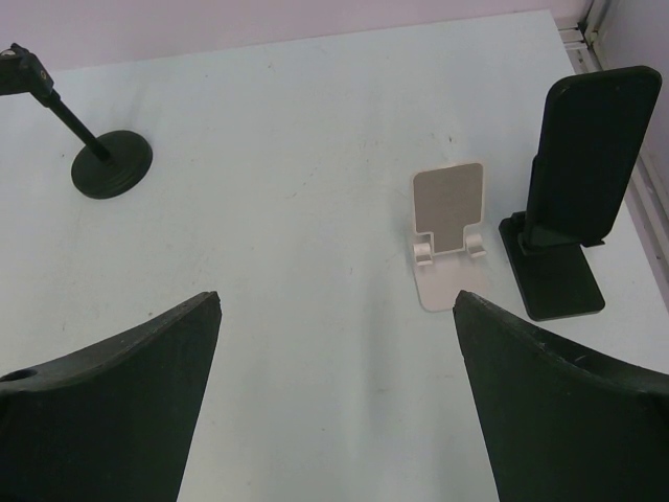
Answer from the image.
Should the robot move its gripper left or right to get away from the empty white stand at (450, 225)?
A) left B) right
A
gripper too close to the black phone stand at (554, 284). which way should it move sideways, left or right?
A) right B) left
B
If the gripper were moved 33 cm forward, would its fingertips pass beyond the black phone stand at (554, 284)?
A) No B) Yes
B
